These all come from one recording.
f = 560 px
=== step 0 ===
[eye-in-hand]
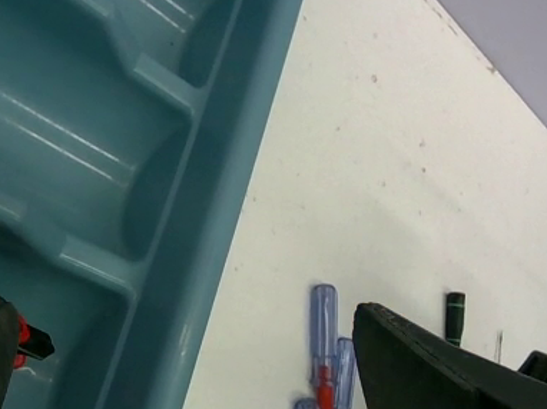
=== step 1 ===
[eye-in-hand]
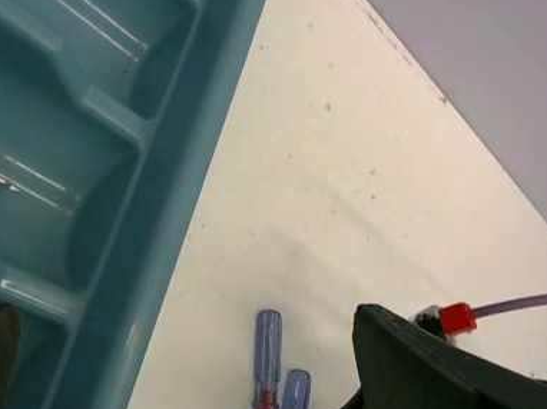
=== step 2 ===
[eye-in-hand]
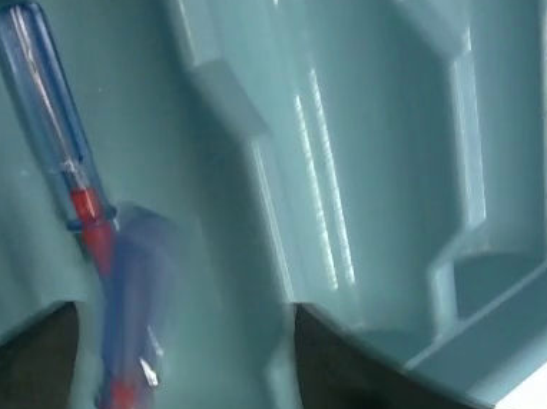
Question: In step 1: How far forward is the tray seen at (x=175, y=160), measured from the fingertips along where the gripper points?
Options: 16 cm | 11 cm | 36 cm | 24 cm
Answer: 16 cm

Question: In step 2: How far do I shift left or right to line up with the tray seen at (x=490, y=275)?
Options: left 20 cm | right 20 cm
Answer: right 20 cm

